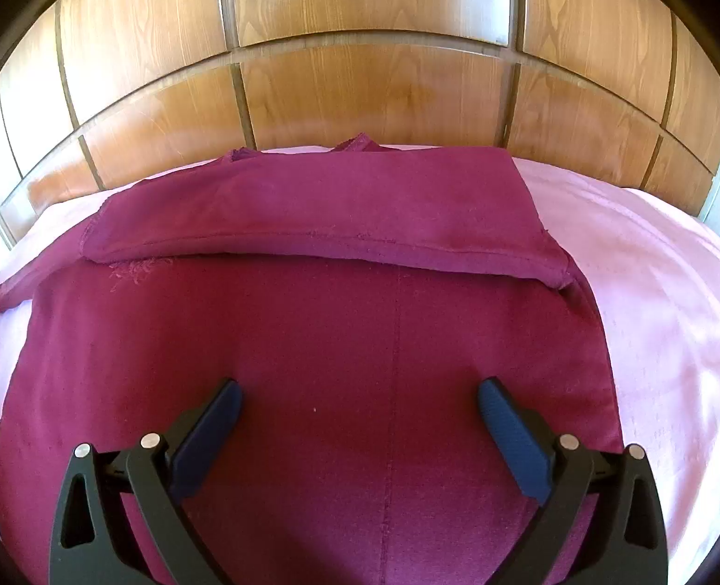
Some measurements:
<question>Judging by depth only, is the surface at (540, 209) nearer to the viewer than the surface at (235, 283)?
A) No
B) Yes</question>
<answer>A)</answer>
<question>Judging by depth only, is the surface at (140, 322) nearer to the viewer than the surface at (539, 91)?
A) No
B) Yes</question>
<answer>B)</answer>
<question>Judging by depth only, is the surface at (307, 74) nearer to the viewer than the surface at (171, 336)?
A) No
B) Yes</question>
<answer>A)</answer>
<question>How far is the surface at (200, 297) from where the picture was taken?
A) 7.3 cm
B) 12.5 cm</question>
<answer>B)</answer>
<question>what's the real distance the surface at (307, 74) to the surface at (171, 336)
A) 35.1 cm
B) 67.9 cm</question>
<answer>A)</answer>
